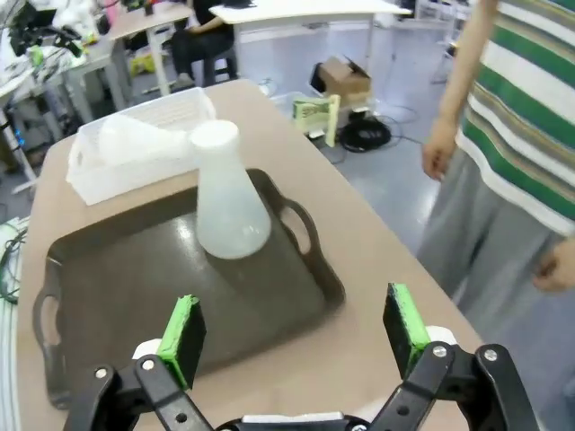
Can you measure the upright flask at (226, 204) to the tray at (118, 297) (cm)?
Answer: 20.5 cm or so.
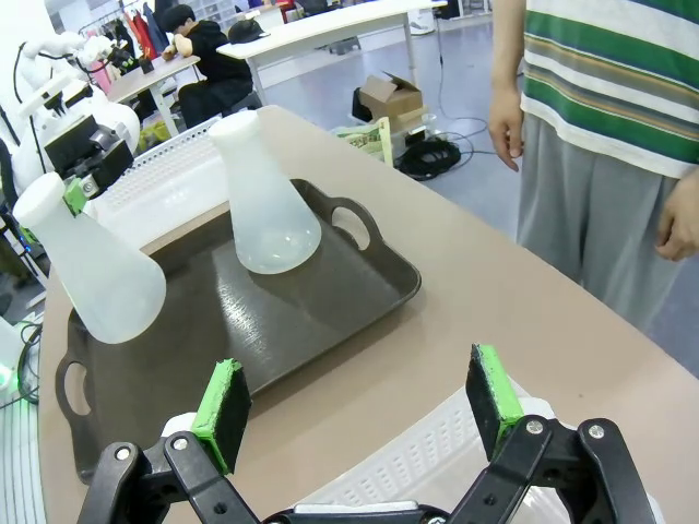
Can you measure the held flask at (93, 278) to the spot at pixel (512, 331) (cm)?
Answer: 38.1 cm or so.
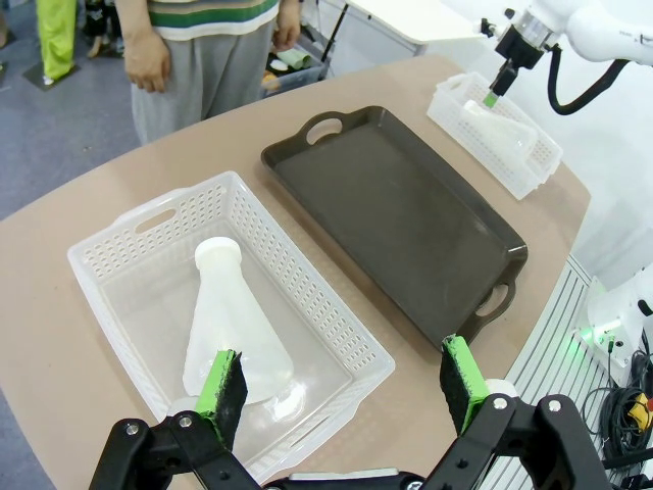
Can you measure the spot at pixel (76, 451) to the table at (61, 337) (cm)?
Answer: 13.0 cm or so.
